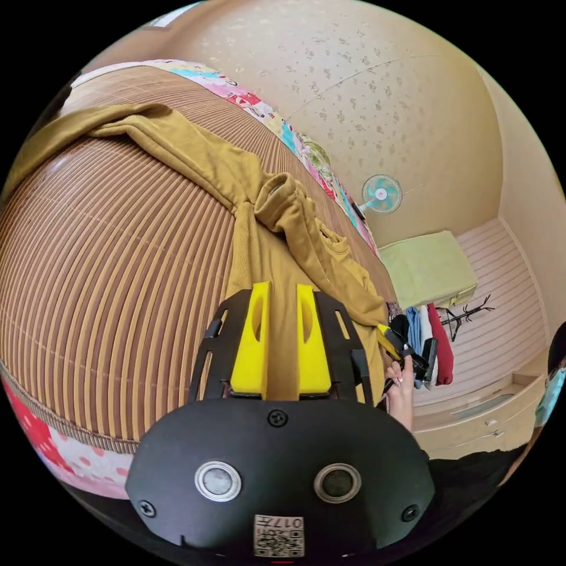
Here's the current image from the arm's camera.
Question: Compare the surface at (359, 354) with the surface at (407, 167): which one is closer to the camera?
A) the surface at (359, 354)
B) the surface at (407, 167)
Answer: A

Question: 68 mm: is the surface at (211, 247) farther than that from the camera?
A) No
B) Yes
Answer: B

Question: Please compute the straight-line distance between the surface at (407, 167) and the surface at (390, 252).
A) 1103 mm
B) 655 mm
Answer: A

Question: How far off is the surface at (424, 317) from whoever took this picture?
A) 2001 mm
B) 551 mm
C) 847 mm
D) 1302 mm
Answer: B

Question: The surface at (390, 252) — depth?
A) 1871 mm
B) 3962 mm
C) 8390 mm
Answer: A

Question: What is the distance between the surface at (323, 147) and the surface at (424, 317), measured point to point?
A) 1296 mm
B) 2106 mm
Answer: A

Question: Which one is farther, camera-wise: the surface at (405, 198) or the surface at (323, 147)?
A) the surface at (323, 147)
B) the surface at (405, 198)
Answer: B

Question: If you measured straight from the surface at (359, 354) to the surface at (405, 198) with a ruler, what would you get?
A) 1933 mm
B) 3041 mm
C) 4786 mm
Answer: A

